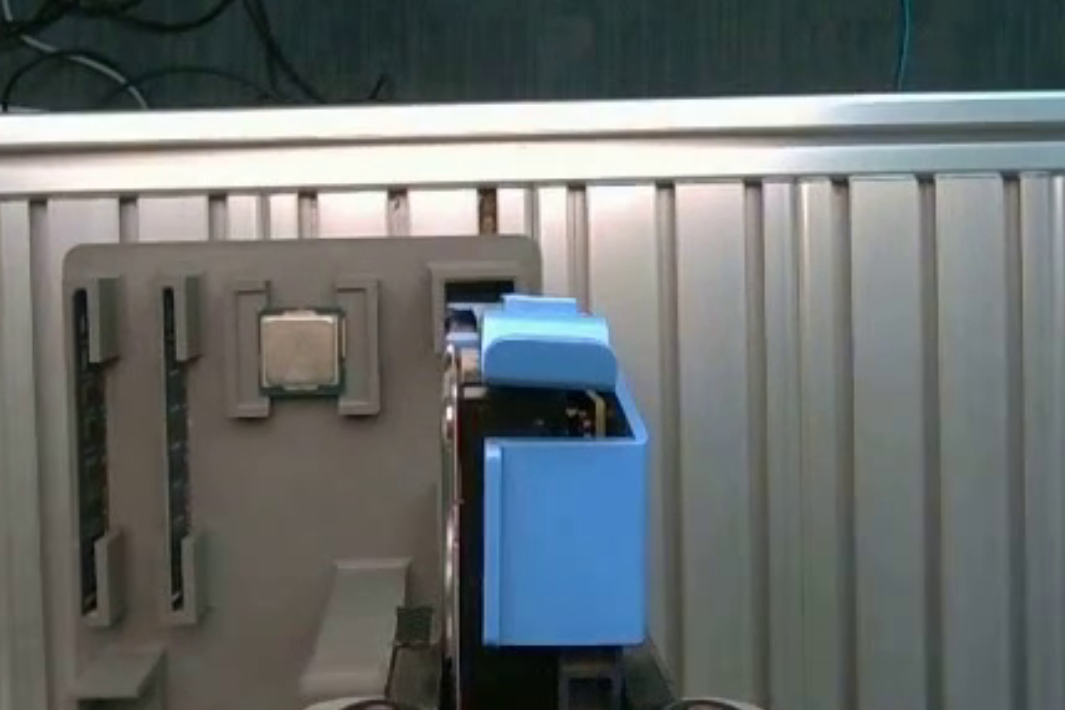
what depth is the processor at
a. 21 cm
b. 11 cm
c. 42 cm
c
The grey fixture tray is how far from the camera?
a. 23 cm
b. 43 cm
c. 143 cm
d. 79 cm
b
how far is the grey fixture tray at [306, 510] from the processor at [306, 351] in real life
a. 7 cm
b. 4 cm
c. 2 cm
a
width of the processor?
a. 1 cm
b. 2 cm
c. 6 cm
d. 4 cm
d
